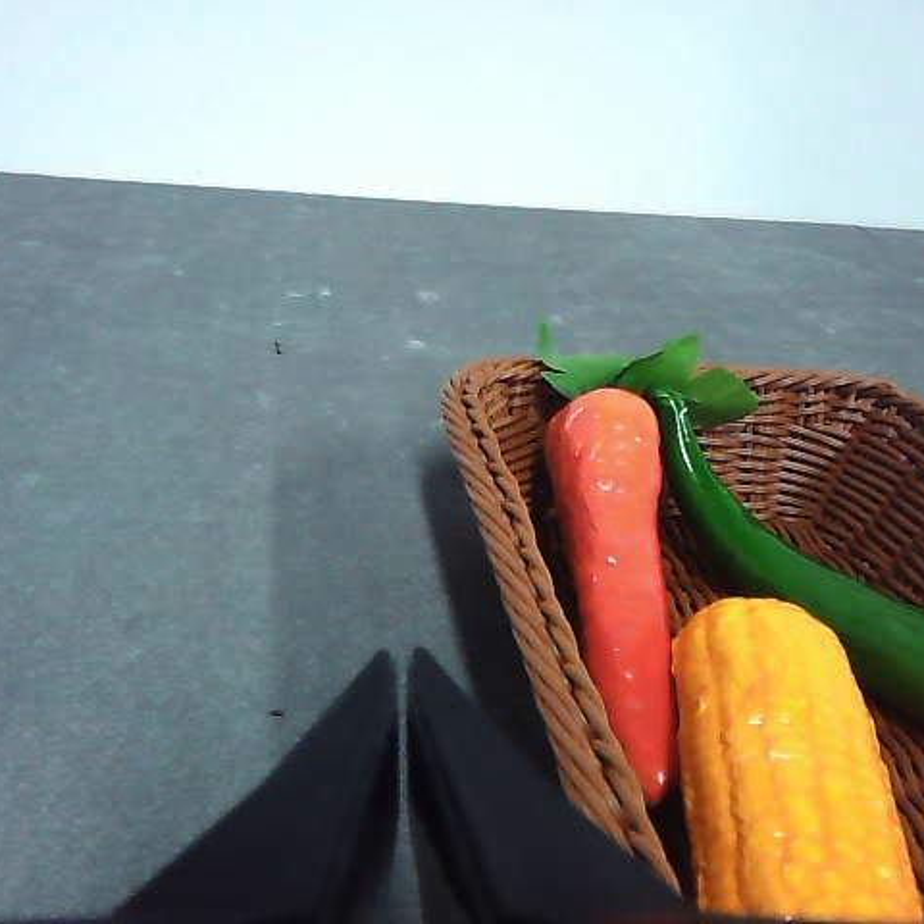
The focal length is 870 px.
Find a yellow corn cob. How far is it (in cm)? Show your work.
Location: (784, 778)
Opposite edges: (683, 779), (879, 752)
Size in pixels = sqrt((879 - 683)^2 + (779 - 752)^2) = 198 px
Actual size ≈ 4.5 cm
Distance from the camera = focal length * actual size / size in pixels = 870 * 4.5 / 198 = 19.8 cm
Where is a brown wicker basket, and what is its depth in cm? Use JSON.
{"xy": [844, 462], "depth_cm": 36.0}
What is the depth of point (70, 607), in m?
0.298
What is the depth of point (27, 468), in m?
0.361
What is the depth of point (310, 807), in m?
0.083
